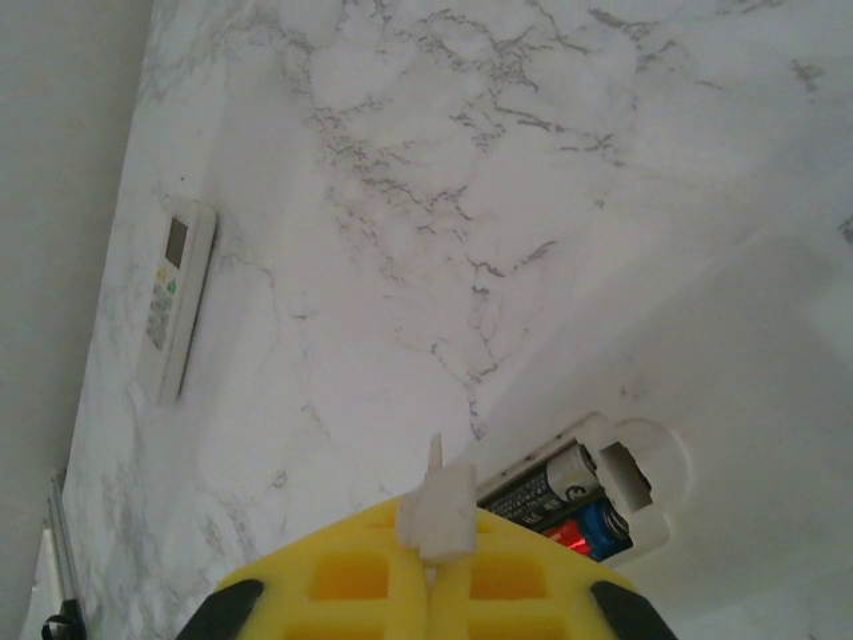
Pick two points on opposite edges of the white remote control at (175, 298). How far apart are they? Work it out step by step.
Real span ≈ 12.7 cm
Edge pixels: (154, 403), (195, 202)
Span in pixels = √((195 − 154)² + (403 − 202)²) = 205 px
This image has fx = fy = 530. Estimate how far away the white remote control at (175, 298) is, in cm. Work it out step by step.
Depth = focal length × real span / span in pixels = 530 × 12.7 / 205 = 32.8 cm
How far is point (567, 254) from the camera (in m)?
0.131
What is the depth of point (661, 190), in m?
0.115
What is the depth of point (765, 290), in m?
0.098
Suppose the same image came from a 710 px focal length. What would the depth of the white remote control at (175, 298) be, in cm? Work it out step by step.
Depth = focal length × real span / span in pixels = 710 × 12.7 / 205 = 44.0 cm
